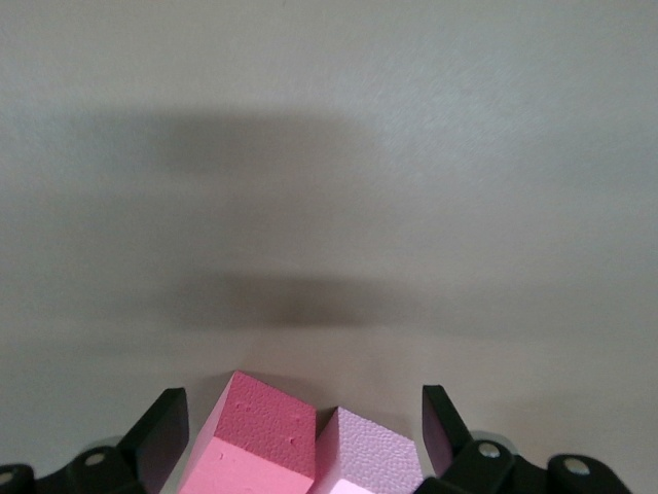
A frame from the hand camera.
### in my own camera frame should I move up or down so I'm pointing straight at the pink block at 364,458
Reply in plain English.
In the camera picture, the vertical way to aim at the pink block at 364,458 is down.

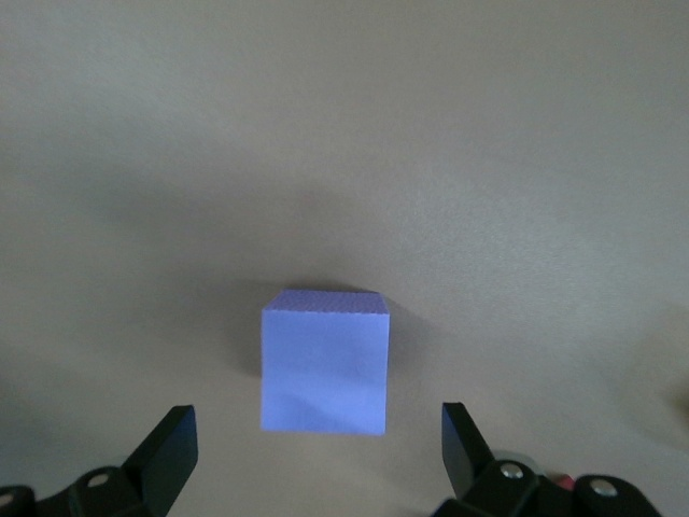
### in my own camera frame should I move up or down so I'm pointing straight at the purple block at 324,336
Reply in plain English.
In the camera picture, the vertical way to aim at the purple block at 324,336 is up.

